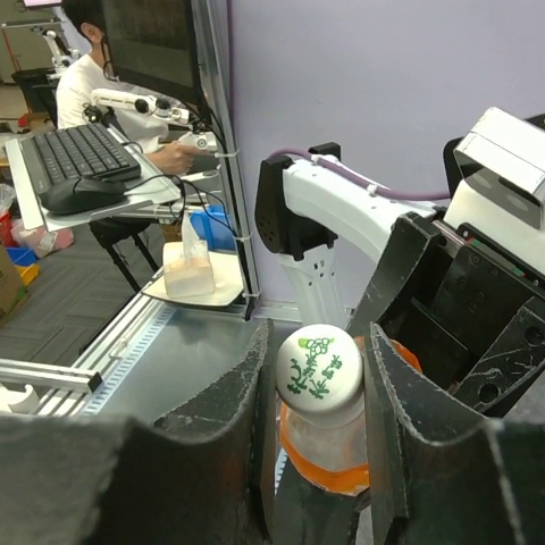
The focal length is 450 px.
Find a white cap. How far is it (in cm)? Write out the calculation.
Location: (318, 363)
Edge pixels: (317, 325), (321, 427)
Apparent size = √((321 − 317)² + (427 − 325)²) = 102 px
Actual size ≈ 3.0 cm
Depth = focal length × actual size / apparent size = 450 × 3.0 / 102 = 13.2 cm
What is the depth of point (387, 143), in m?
0.75
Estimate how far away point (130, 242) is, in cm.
230.5
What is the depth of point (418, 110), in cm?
70.6
